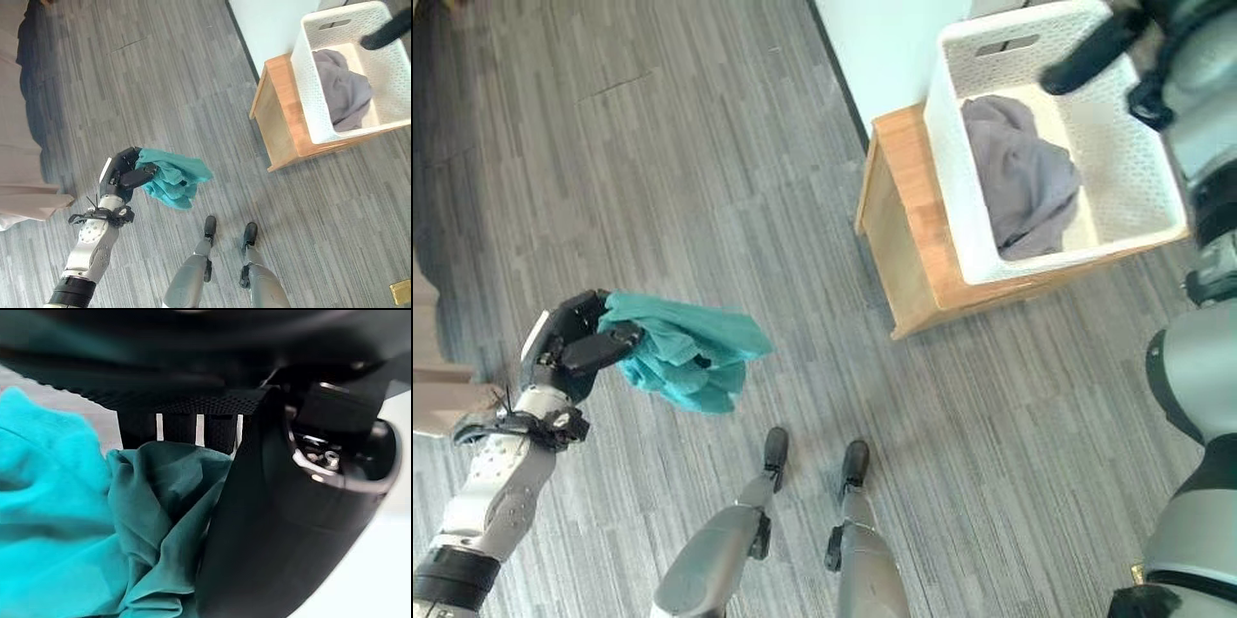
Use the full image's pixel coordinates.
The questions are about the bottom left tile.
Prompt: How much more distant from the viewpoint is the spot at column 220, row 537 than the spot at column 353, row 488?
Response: 0.9 inches

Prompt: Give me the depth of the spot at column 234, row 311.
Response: 1.8 inches

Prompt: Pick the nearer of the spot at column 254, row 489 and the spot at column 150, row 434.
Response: the spot at column 254, row 489

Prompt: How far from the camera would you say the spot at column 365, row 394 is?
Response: 2.4 inches

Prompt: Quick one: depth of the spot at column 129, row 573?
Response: 3.5 inches

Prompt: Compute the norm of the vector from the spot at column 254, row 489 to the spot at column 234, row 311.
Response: 1.5 inches

